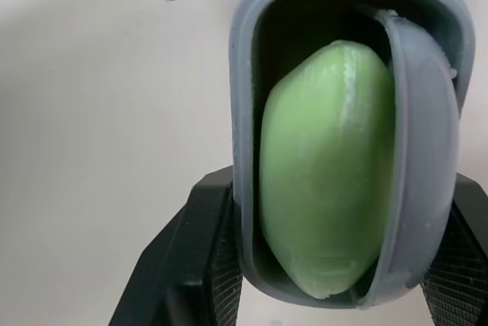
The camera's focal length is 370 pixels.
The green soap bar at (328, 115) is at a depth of 5.4 cm.
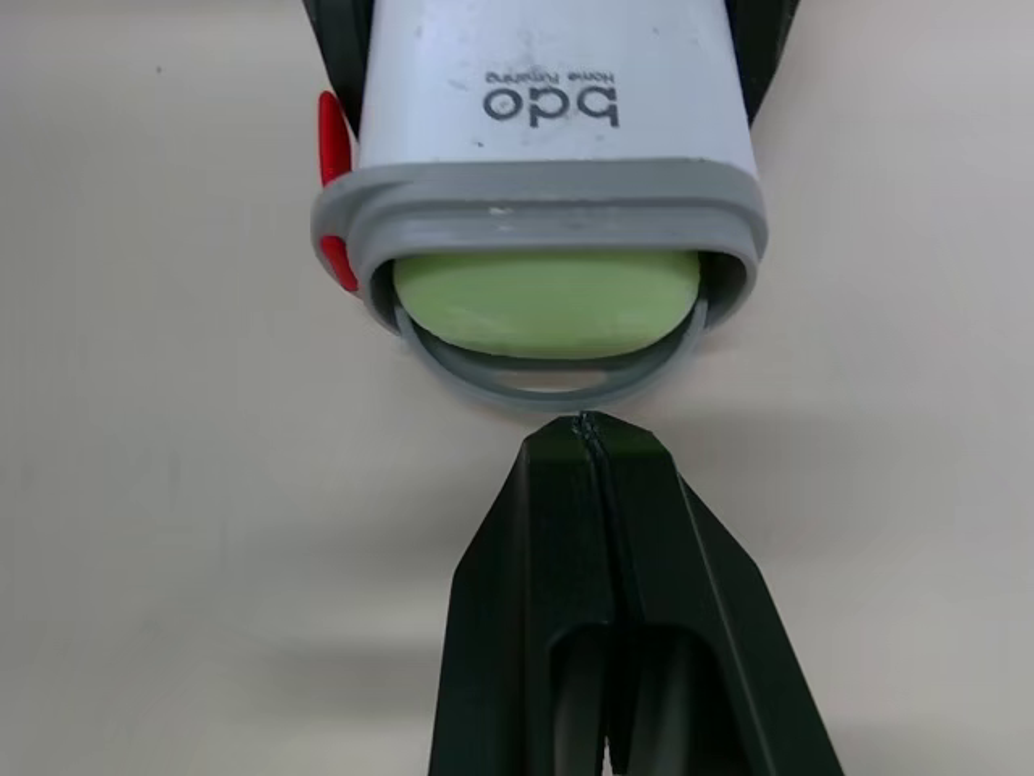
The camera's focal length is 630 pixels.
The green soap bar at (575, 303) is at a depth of 9.5 cm.
